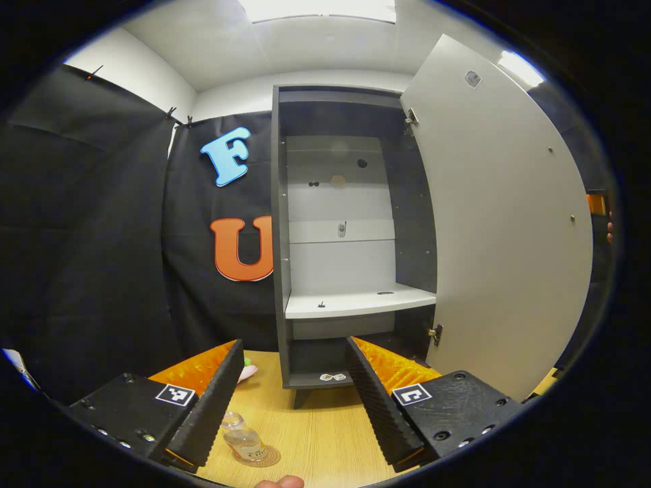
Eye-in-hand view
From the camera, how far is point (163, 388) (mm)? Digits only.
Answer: 53
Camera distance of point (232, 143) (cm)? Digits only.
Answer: 86
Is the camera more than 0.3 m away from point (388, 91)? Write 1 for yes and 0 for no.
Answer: 1
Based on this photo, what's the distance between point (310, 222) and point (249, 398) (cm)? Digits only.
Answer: 62
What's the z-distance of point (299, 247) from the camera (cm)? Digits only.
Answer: 64
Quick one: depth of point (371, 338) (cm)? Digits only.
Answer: 60
